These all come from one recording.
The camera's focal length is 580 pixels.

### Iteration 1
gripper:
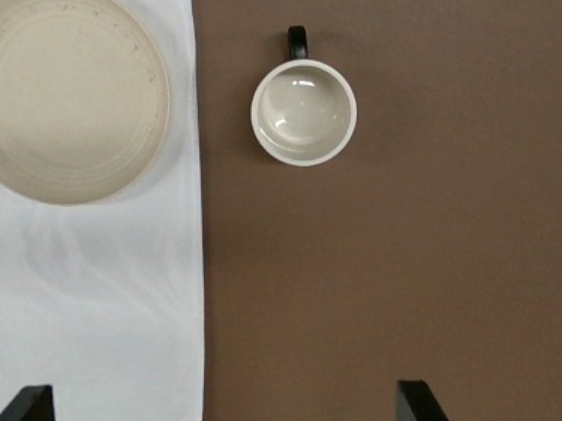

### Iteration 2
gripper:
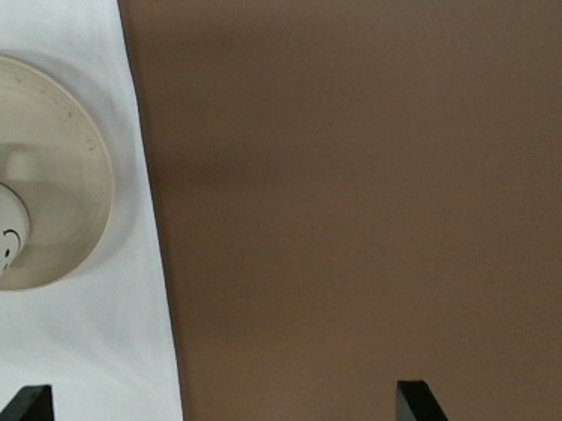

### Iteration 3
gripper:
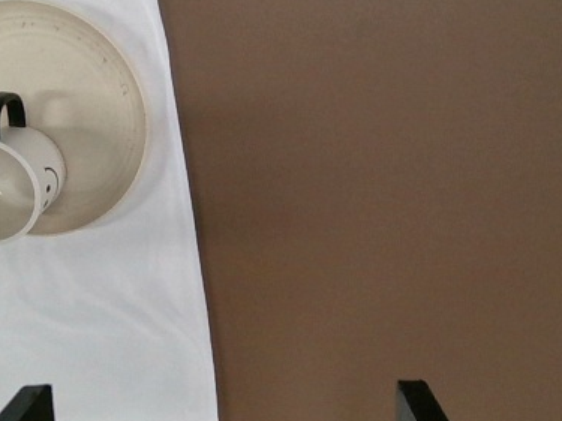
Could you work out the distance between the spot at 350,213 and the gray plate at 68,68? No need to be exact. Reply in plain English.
12 inches or so.
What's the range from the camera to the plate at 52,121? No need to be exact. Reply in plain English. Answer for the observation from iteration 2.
Estimated at 20 inches.
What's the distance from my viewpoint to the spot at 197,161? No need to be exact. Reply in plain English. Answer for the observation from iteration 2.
It's 21 inches away.
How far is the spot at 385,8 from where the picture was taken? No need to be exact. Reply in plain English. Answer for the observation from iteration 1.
23 inches.
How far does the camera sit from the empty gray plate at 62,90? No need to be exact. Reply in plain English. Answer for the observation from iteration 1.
Roughly 23 inches.
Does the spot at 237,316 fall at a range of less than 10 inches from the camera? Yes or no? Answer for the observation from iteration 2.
no
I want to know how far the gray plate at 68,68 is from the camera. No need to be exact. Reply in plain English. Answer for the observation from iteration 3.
Somewhere near 21 inches.
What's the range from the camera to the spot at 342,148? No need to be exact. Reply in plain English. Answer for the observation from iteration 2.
The spot at 342,148 sits about 21 inches away.
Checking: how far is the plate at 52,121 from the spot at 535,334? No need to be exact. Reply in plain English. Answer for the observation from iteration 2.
Just about 20 inches.
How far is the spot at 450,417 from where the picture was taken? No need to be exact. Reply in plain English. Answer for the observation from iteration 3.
26 inches, roughly.
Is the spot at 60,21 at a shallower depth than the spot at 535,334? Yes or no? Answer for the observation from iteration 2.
yes
